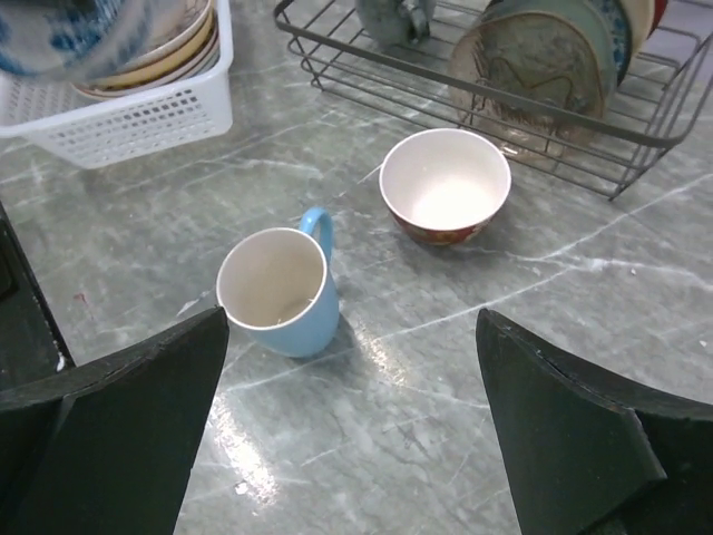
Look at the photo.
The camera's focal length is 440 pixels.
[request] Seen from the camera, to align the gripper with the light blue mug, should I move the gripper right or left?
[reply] left
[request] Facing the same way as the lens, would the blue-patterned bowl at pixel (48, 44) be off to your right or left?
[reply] left
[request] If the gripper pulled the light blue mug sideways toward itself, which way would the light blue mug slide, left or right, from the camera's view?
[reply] right
